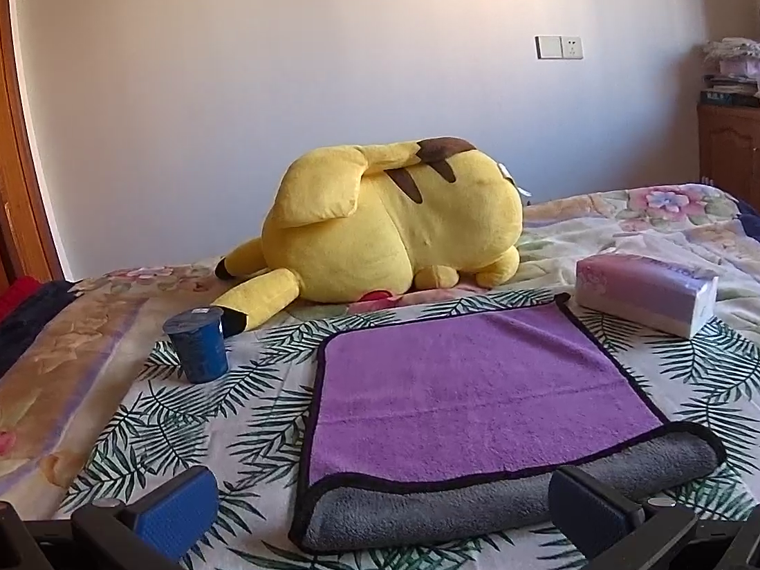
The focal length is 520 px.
If the robot must push one through a tight opening, which is the riskier choice, the tissue pack or the yellow plush toy?
the yellow plush toy
Does nudging the blue cup on its right side, as the camera sees it, move it farther or closer, relative to the tissue pack?
farther
Assuming grippers parked at each side edge of the image and the closer one picks things up, will the left gripper pick up the blue cup?
yes
To swap the tissue pack and the black hem, which way should someone at the camera slide the tissue pack, right or left?
left
If a grayscale depth render shows close things white and distant things black, which would be blacker, the black hem or the tissue pack?
the tissue pack
Suppose a lens blur is added that grows stronger with distance from the camera. Which of the yellow plush toy or the black hem would be more blurred?
the yellow plush toy
